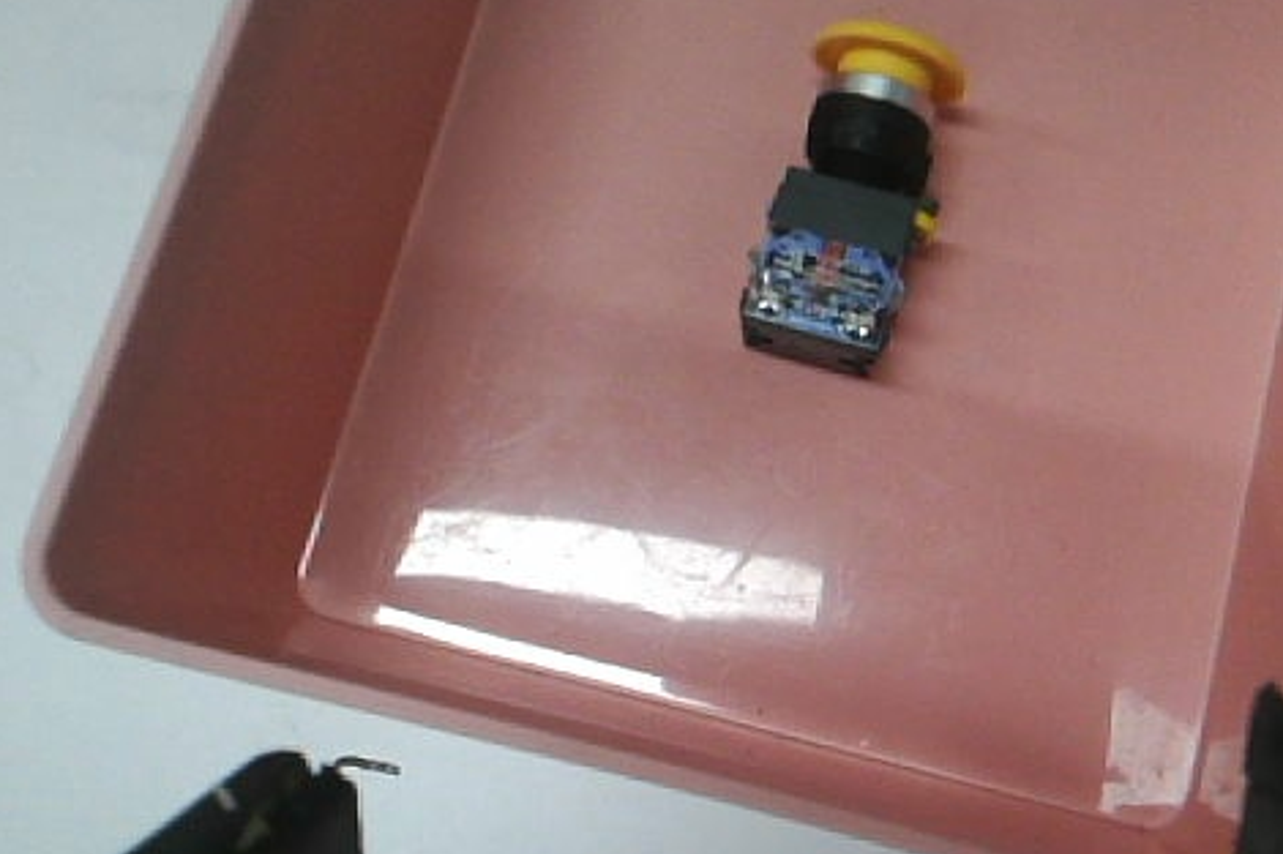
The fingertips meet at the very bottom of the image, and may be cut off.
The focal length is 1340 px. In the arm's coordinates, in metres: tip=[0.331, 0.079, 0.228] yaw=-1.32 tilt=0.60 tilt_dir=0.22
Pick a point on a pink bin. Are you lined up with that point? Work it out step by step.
Pink bin: pixel (585, 233)
Spot straight below the gripper: (785, 822)
Gap right in the image ≈ -0.046 m
Gap up in the image ≈ 0.143 m
Image right, in the arm's axes = (cos(yaw), sin(yaw)) = (cos(-1.32), sin(-1.32)) = (0.248, -0.969)
Image up, in the arm's axes = (-sin(yaw), cos(yaw)) = (0.969, 0.248)
Move = gap right × image right + gap up × image up = -0.046 × (0.248, -0.969) + 0.143 × (0.969, 0.248) = (0.127, 0.080) m
New position = tip + move = (0.331, 0.079) + (0.127, 0.080) = (0.458, 0.159) m
Distance to move = √(0.127² + 0.080²) = 0.150 m
Lined up (within 0.02 m)? 0.150 ≥ 0.02, so no
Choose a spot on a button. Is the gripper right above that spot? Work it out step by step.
Button: pixel (847, 203)
Spot straight below the gripper: (785, 822)
Gap right in the image ≈ 0.019 m
Gap up in the image ≈ 0.137 m
Image right, in the arm's axes = (cos(yaw), sin(yaw)) = (cos(-1.32), sin(-1.32)) = (0.248, -0.969)
Image up, in the arm's axes = (-sin(yaw), cos(yaw)) = (0.969, 0.248)
Move = gap right × image right + gap up × image up = 0.019 × (0.248, -0.969) + 0.137 × (0.969, 0.248) = (0.137, 0.016) m
New position = tip + move = (0.331, 0.079) + (0.137, 0.016) = (0.468, 0.095) m
Distance to move = √(0.137² + 0.016²) = 0.138 m
Lined up (within 0.02 m)? 0.138 ≥ 0.02, so no
